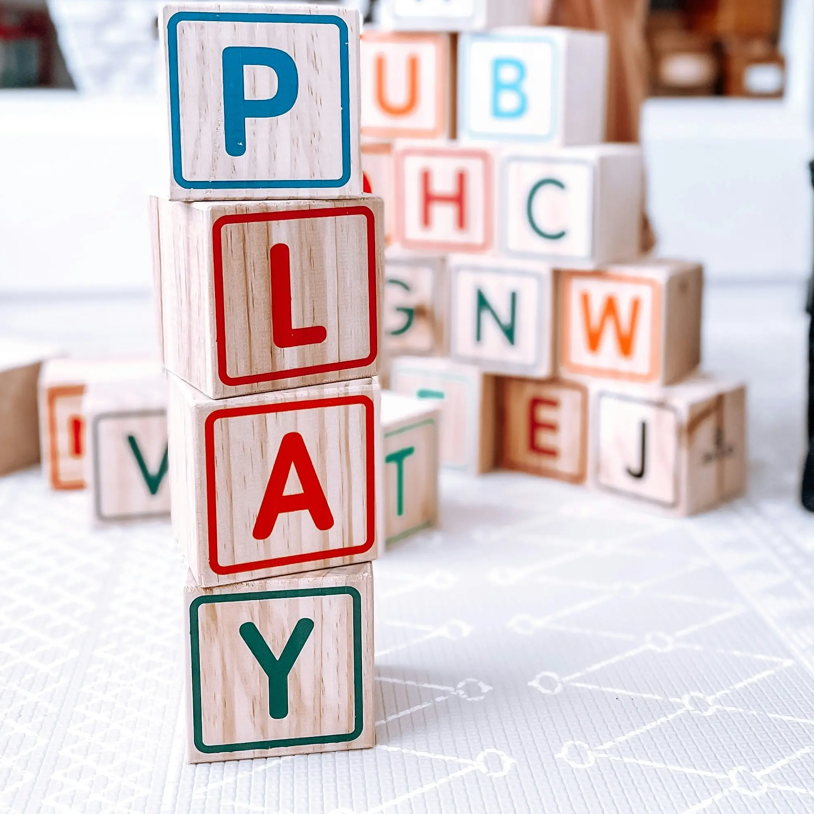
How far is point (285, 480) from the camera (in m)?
0.742
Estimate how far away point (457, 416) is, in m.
1.317
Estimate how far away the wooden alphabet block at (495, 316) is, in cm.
127.8
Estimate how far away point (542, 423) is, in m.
1.306
